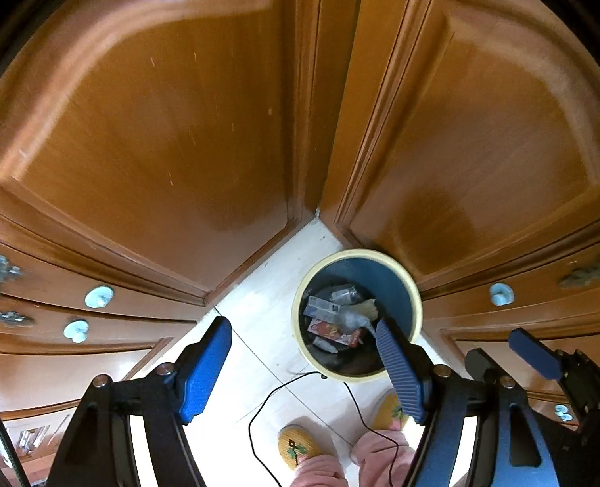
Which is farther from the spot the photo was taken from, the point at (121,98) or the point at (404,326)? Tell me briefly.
The more distant is the point at (404,326).

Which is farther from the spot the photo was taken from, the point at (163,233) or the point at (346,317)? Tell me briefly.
The more distant is the point at (346,317).

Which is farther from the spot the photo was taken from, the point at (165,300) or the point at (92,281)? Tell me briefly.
The more distant is the point at (165,300).

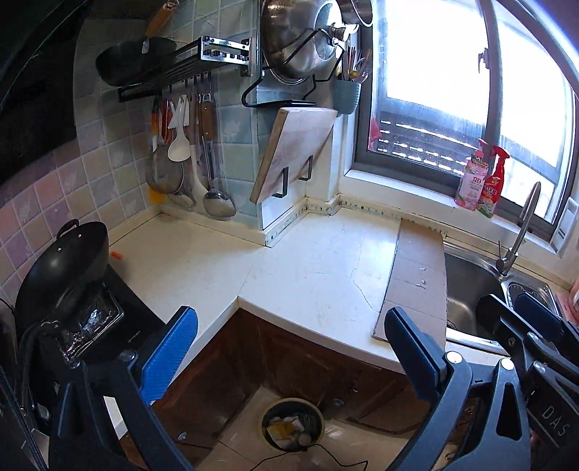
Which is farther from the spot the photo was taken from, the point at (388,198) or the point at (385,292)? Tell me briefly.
The more distant is the point at (388,198).

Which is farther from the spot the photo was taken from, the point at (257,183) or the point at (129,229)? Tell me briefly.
The more distant is the point at (129,229).

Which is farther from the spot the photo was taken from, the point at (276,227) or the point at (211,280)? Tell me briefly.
The more distant is the point at (276,227).

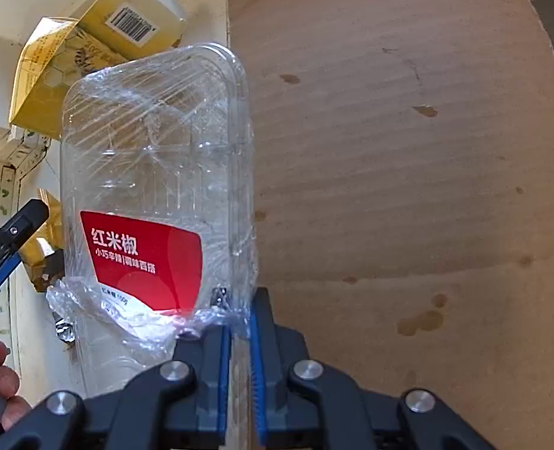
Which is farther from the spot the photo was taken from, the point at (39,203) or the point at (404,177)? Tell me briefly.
The more distant is the point at (39,203).

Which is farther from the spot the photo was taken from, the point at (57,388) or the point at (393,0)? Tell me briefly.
The more distant is the point at (57,388).

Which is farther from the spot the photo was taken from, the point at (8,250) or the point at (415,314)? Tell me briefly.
The more distant is the point at (8,250).

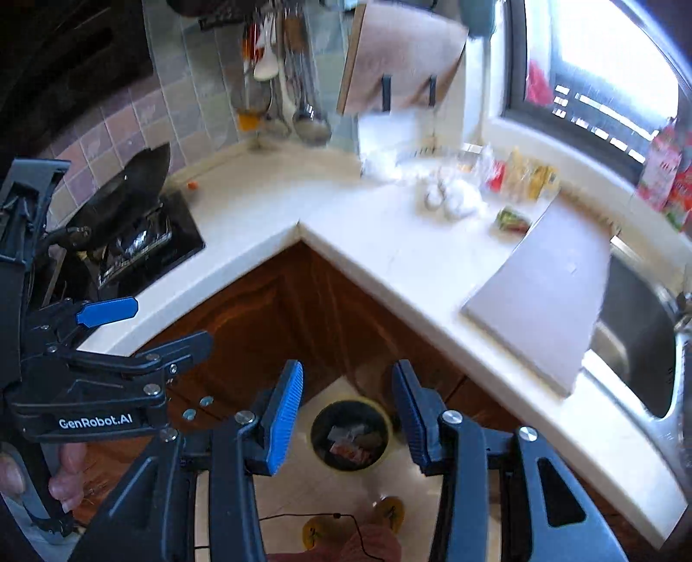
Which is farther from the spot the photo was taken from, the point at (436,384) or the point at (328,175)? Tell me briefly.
The more distant is the point at (328,175).

